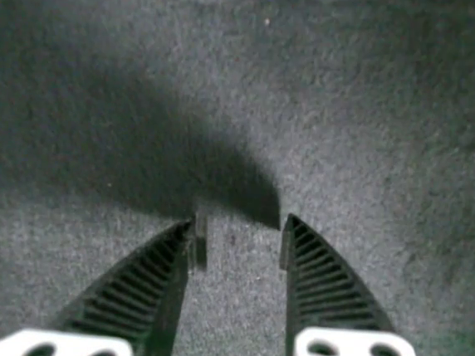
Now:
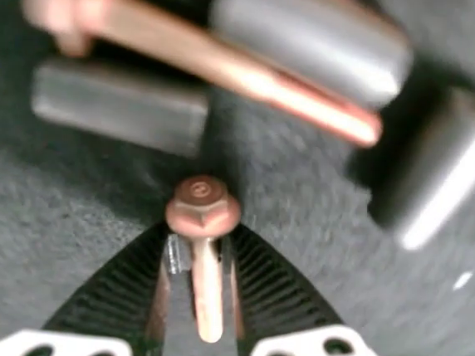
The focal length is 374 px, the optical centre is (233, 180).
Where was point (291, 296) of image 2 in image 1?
on the gripper
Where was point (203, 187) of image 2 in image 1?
moved
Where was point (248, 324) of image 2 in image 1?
on the gripper
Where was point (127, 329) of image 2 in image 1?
on the gripper
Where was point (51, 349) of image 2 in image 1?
on the gripper
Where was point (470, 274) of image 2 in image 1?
out of view
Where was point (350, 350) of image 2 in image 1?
on the gripper
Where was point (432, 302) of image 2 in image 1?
out of view
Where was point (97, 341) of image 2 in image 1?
on the gripper
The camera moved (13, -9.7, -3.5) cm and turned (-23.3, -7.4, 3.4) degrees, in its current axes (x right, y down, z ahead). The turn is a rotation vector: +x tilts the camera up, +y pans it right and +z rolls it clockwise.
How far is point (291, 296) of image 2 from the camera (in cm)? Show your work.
Same point in image 1: it moves with the camera, so can't triangulate
Depth by eye ≈ 9.0 cm
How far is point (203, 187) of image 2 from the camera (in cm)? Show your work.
Same point in image 1: it moved, so can't triangulate
Depth by eye ≈ 9.4 cm
